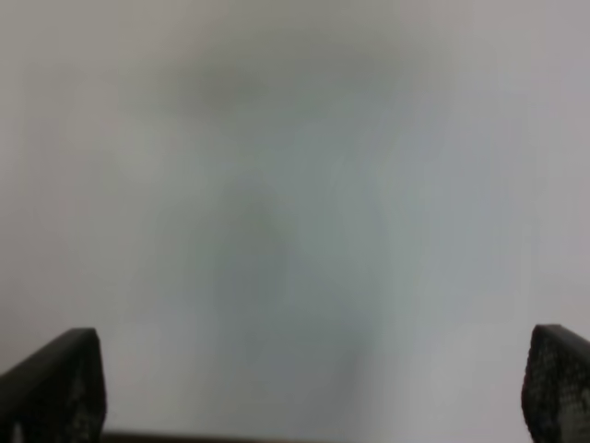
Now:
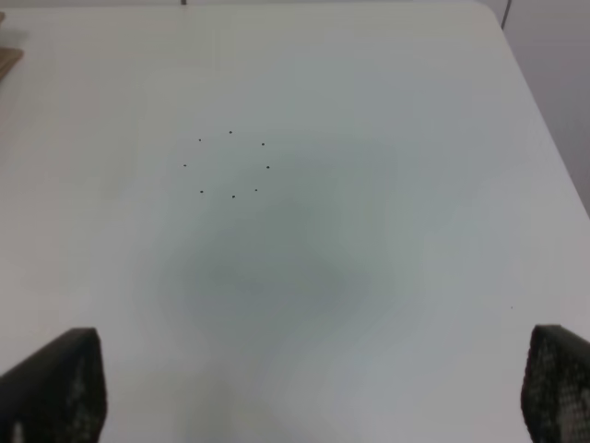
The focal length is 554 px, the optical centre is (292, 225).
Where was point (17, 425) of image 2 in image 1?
on the gripper
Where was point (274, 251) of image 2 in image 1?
[311, 117]
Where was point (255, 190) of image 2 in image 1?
[293, 35]
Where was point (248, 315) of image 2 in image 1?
[279, 194]
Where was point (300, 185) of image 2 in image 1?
[348, 32]
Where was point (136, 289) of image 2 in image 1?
[153, 153]
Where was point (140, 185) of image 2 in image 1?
[155, 20]
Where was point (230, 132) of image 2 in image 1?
out of view
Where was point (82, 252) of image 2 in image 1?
[90, 102]
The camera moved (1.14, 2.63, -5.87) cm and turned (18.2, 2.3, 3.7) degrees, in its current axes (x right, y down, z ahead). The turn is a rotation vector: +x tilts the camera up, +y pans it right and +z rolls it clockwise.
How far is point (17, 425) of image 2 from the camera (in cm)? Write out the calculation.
Match in image 1: it moves with the camera, so can't triangulate
Estimated depth ≈ 8.5 cm
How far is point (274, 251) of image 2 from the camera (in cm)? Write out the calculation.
Match in image 1: (311, 117)
Lens distortion: small
Without the rotation = (311, 117) rotated by (-18.2, -2.3, -3.7) degrees = (287, 294)
Shift in y = 294 - 251 = 43 px
Pixels from centre = 294 - 225 = 69 px
Depth = (focal length * move down - pixels from centre * move ahead) / shift = (554 * 2.63 - 69 * (-5.87)) / 43 = (1457.02 - (-405.03)) / 43 = 1862.05 / 43 = 43.3 cm
